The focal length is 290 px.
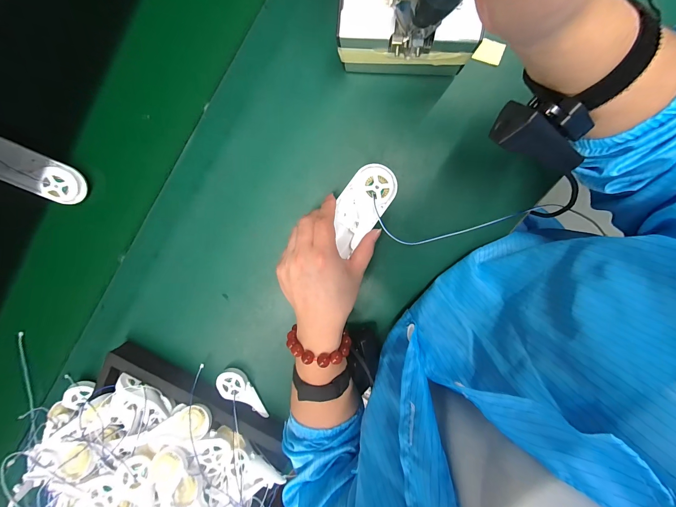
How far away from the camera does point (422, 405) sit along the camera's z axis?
9.36 inches

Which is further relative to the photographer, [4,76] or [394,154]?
[4,76]

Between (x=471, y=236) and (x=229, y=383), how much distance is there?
392 millimetres

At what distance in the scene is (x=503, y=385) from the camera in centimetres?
21.9

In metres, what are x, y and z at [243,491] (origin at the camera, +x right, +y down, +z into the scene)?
(-0.129, 0.325, 0.399)

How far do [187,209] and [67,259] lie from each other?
26.5cm

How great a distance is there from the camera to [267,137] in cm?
35.9

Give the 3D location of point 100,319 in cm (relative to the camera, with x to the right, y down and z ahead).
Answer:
(-35.1, 9.7, 43.2)

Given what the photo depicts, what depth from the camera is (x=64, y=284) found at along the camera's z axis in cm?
49.2

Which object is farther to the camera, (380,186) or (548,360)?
(380,186)

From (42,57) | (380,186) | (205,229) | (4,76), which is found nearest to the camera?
(380,186)

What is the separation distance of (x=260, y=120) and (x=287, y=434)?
0.395 metres

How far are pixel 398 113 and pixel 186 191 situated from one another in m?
0.283

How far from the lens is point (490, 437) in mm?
208

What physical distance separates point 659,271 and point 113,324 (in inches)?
23.87

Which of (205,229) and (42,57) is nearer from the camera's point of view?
(205,229)

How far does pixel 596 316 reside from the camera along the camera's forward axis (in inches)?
7.61

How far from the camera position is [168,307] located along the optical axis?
419 mm

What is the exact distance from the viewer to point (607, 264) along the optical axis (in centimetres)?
21.0

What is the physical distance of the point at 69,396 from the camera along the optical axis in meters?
0.439

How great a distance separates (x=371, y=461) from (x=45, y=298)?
0.571 m

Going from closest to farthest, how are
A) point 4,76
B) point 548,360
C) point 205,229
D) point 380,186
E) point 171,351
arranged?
point 548,360 → point 380,186 → point 205,229 → point 171,351 → point 4,76

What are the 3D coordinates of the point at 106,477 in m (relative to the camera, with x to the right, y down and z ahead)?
(-0.304, 0.294, 0.384)
